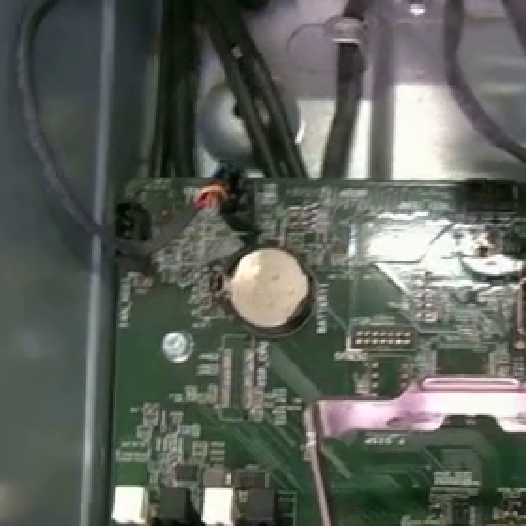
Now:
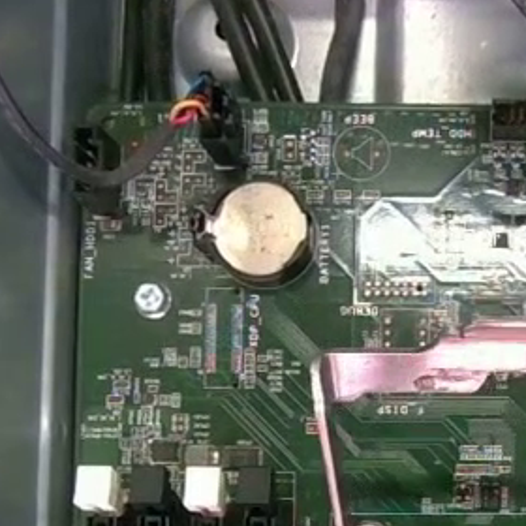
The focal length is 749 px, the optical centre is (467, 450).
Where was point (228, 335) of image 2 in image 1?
[240, 375]
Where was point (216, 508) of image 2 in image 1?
[229, 522]
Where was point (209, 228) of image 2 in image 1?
[225, 286]
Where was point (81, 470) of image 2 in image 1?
[118, 490]
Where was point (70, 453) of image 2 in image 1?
[107, 474]
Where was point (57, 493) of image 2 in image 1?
[96, 507]
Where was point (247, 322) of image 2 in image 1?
[256, 364]
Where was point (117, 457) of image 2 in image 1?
[146, 477]
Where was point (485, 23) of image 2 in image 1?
[464, 106]
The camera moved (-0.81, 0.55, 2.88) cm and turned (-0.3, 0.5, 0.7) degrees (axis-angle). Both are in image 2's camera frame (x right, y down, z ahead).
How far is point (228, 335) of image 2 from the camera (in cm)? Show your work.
In image 1: (240, 375)
Lens distortion: small
With the camera's turn undone = (240, 375) rotated by (0.3, -0.5, -0.7) degrees = (232, 374)
Shift in y = 374 − 335 = 39 px
Pixels from centre = 374 − 450 = -76 px
Depth = (focal length × move down − pixels from centre × move ahead) ÷ shift = (749 × 0.55 − (-76) × 2.88) ÷ 39 = (411.95 − (-218.88)) ÷ 39 = 630.83 ÷ 39 = 16.2 cm
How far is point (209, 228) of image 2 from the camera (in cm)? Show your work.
In image 1: (225, 286)
Lens distortion: small
With the camera's turn undone = (225, 286) rotated by (0.3, -0.5, -0.7) degrees = (215, 284)
Shift in y = 284 − 228 = 56 px
Pixels from centre = 284 − 450 = -166 px
Depth = (focal length × move down − pixels from centre × move ahead) ÷ shift = (749 × 0.55 − (-166) × 2.88) ÷ 56 = (411.95 − (-478.08)) ÷ 56 = 890.03 ÷ 56 = 15.9 cm
